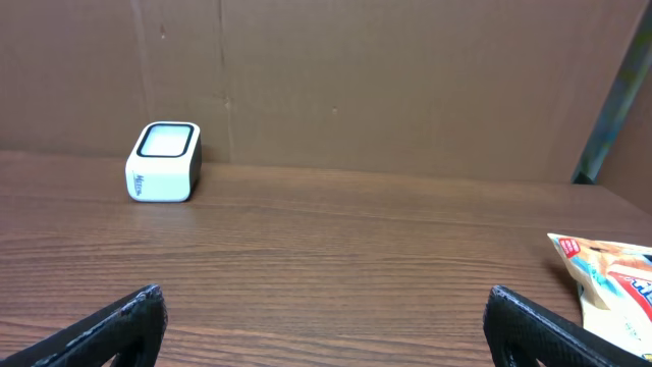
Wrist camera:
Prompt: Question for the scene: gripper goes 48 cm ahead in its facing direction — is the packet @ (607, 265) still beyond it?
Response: no

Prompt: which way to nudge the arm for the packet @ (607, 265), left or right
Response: right

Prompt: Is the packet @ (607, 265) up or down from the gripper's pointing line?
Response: down

